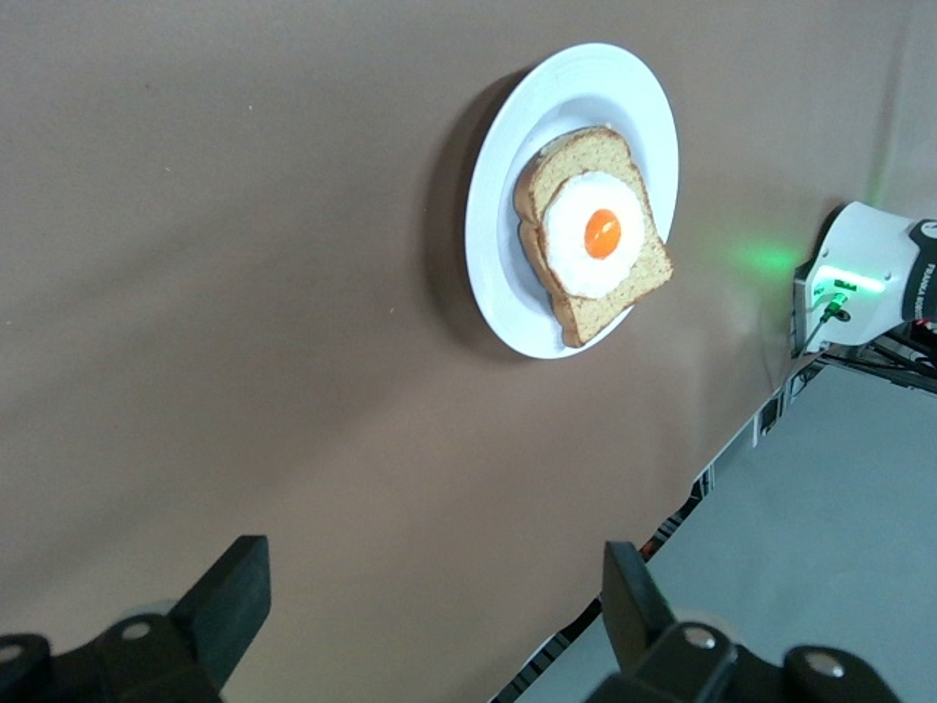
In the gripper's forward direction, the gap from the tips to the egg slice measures 24.9 cm.
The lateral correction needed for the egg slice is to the right.
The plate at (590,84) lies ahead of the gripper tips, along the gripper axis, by 22.8 cm.
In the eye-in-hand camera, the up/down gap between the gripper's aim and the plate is 22.3 cm up.
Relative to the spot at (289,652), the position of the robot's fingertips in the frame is higher.
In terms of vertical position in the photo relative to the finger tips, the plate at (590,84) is further up.
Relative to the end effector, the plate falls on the right.
